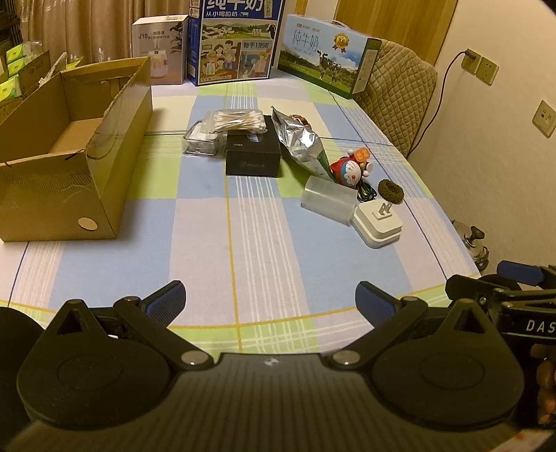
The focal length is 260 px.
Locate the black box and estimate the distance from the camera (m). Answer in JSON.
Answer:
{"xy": [253, 153], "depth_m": 0.360}

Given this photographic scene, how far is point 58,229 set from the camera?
0.236 metres

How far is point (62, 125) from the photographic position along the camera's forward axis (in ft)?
1.271

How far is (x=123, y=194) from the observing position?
0.308 m

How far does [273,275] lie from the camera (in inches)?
11.16

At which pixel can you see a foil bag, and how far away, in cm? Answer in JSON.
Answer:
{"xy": [298, 143], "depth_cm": 38.8}

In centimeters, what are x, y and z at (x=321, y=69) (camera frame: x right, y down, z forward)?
(14.8, -44.8, 67.1)

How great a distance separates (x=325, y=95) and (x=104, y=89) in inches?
22.51

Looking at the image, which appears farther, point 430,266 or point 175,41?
point 175,41

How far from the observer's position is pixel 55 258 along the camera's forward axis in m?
0.236

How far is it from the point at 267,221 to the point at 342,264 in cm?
10.9

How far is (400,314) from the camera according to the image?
79mm

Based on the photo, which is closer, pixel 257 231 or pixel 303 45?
pixel 257 231

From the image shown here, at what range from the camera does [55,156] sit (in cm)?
17.1

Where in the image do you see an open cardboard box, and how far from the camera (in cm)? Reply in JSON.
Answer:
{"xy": [66, 156], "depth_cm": 17.5}

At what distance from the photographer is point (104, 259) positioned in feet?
0.837

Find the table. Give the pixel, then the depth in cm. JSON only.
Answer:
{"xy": [208, 216], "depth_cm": 32.4}

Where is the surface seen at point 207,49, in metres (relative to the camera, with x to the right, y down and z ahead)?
(-0.157, -0.416, 0.522)

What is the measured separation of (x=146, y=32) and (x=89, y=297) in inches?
23.39

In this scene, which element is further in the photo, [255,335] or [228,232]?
[228,232]

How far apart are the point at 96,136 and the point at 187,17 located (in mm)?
506

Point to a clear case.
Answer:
[201, 140]
